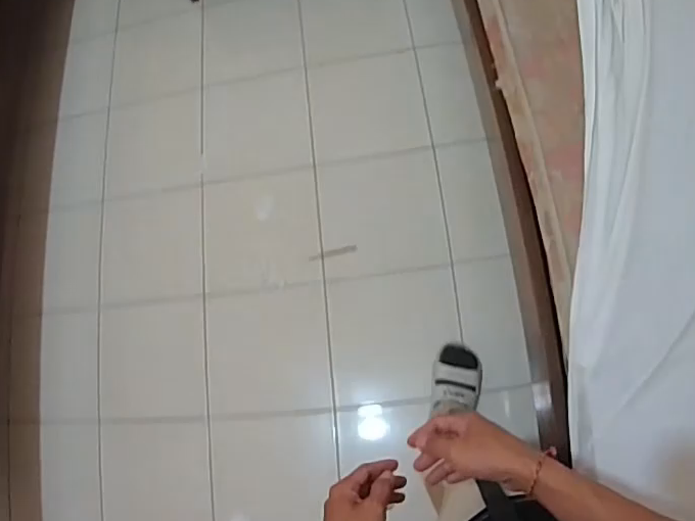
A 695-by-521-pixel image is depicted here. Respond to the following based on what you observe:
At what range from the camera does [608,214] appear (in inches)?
34.24

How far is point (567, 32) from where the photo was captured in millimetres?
981

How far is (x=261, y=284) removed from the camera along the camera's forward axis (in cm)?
150.4

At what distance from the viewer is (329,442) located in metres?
1.369

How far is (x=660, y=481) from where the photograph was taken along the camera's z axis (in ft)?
2.446

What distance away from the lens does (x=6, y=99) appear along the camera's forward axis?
147.9cm

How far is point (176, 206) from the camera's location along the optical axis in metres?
1.624

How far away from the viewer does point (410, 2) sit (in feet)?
5.500

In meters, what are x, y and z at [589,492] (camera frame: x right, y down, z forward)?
(0.211, 0.201, 0.490)

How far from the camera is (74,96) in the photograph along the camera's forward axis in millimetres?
1771

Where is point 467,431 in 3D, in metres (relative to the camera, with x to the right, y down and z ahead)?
(0.116, 0.164, 0.583)
